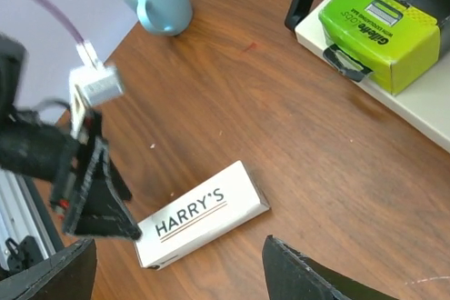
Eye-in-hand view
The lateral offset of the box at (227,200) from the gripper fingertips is 5.3 centimetres to the right.
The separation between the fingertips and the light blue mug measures 44.9 centimetres.
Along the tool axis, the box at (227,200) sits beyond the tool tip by 17.7 centimetres.
